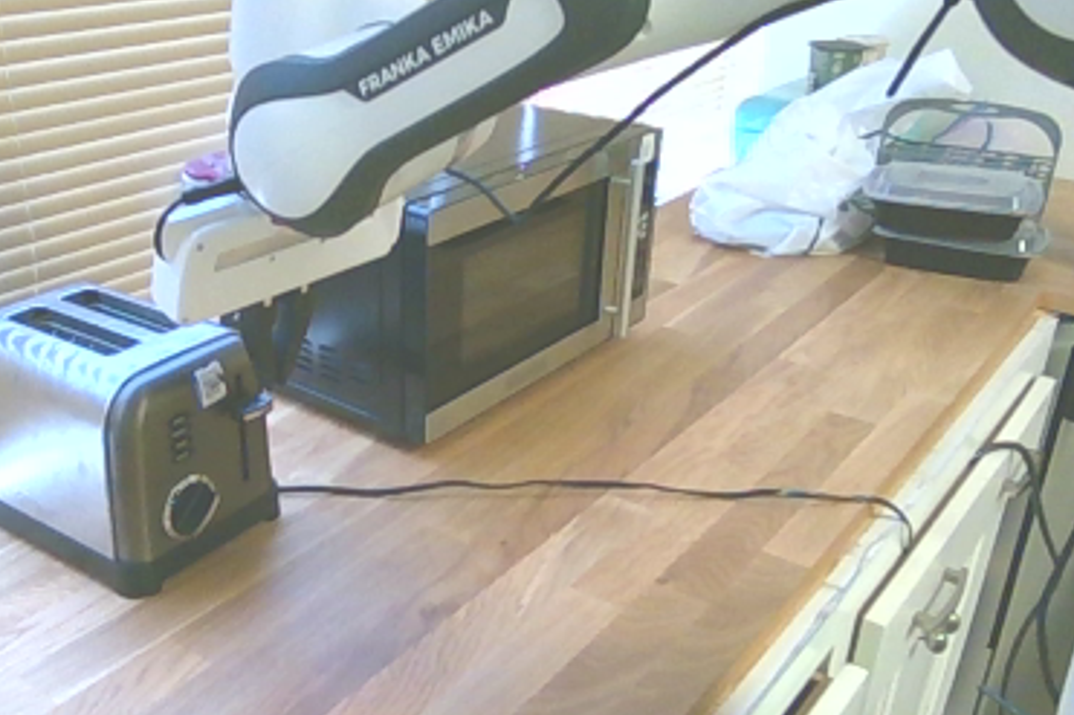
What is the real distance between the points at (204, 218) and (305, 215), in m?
0.151
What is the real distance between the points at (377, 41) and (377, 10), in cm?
11.6
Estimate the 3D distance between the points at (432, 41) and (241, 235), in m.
0.262
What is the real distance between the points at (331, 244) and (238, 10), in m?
0.190
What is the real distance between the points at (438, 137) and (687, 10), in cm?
13.0
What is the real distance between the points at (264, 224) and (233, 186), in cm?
3.4
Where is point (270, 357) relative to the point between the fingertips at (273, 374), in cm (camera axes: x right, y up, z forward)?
0.1, 1.2, -3.2
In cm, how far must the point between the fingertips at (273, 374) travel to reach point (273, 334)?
5.4
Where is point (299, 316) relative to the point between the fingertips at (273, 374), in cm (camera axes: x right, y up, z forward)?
2.3, 4.2, -3.8
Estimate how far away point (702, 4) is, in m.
0.518
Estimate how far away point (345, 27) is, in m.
0.693
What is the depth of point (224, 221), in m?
0.767
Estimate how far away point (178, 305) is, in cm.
78.2
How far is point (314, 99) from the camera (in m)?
0.600
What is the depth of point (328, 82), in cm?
59.3
